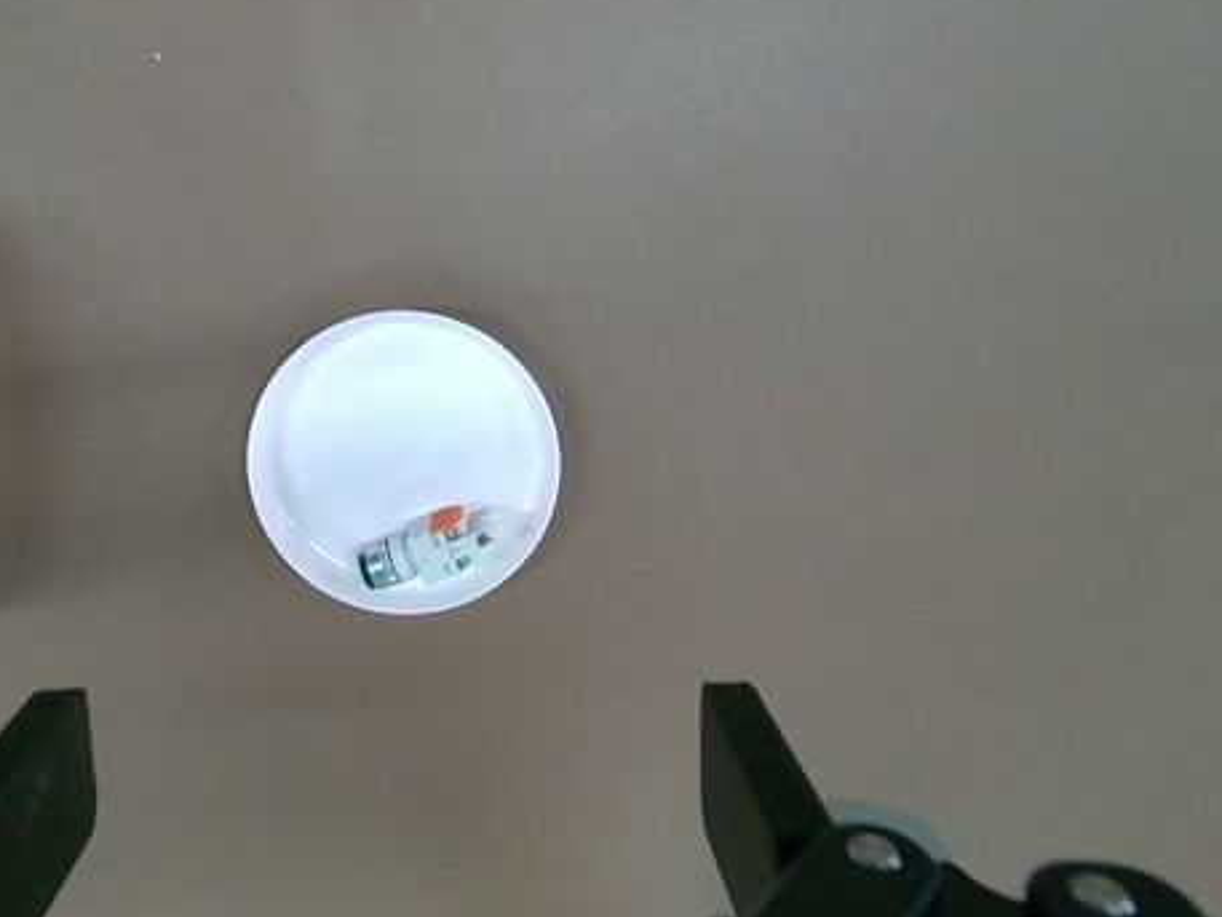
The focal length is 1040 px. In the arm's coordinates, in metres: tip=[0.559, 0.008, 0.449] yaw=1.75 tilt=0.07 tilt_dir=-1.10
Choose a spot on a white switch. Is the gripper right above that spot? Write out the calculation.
White switch: at (426, 544)
Where the gripper would land: (491, 324)
Error right in the picture ~ -0.039 m
Error up in the picture ~ -0.124 m
Picture right, in the arm's axes = (cos(yaw), sin(yaw)) = (cos(1.75), sin(1.75)) = (-0.178, 0.984)
Picture up, in the arm's axes = (-sin(yaw), cos(yaw)) = (-0.984, -0.178)
Move = error right * picture right + error up * picture up = -0.039 * (-0.178, 0.984) + (-0.124) * (-0.984, -0.178) = (0.129, -0.016) m
Target = tip + move = (0.559, 0.008) + (0.129, -0.016) = (0.688, -0.008) m
Distance to move = sqrt(0.129**2 + (-0.016)**2) = 0.130 m
Lined up (within 0.02 m)? 0.130 >= 0.02, so no
